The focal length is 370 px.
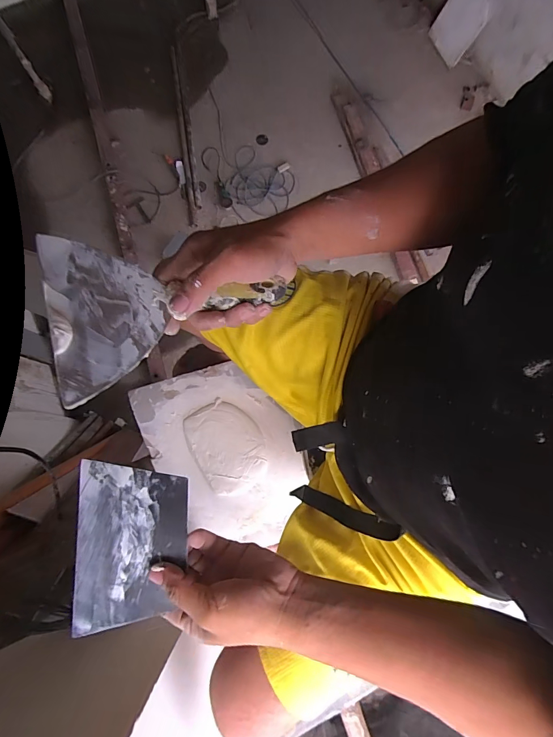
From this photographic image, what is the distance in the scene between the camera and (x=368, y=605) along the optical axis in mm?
311

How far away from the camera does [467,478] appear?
0.804 ft

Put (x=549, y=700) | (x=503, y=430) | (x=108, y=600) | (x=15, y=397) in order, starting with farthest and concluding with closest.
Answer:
(x=15, y=397) > (x=108, y=600) > (x=549, y=700) > (x=503, y=430)

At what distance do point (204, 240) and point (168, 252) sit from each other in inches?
102.04

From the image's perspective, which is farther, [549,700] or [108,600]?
[108,600]

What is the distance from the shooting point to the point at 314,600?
31.3cm

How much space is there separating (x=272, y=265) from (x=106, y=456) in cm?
146.5

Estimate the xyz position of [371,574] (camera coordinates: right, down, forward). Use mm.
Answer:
(109, 237, 421)

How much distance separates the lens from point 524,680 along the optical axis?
0.264 m

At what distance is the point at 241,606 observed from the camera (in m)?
0.301

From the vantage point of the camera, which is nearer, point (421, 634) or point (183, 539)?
point (421, 634)

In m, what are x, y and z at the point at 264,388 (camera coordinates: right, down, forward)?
(-0.018, 0.031, 0.569)

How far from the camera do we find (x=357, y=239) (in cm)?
34.5

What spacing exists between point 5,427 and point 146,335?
7.093 ft

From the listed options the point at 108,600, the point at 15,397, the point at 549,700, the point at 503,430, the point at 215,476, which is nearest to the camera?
the point at 503,430

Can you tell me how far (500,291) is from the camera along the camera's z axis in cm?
20.1

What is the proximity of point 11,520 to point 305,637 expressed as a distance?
154.1 cm

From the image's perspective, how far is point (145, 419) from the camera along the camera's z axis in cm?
87.1

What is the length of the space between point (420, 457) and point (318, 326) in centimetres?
22.9

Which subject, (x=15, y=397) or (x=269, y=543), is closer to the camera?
(x=269, y=543)

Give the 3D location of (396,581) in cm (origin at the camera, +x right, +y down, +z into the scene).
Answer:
(13.5, 24.0, 41.2)

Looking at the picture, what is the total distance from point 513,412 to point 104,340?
288 mm

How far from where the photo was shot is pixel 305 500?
0.526 meters
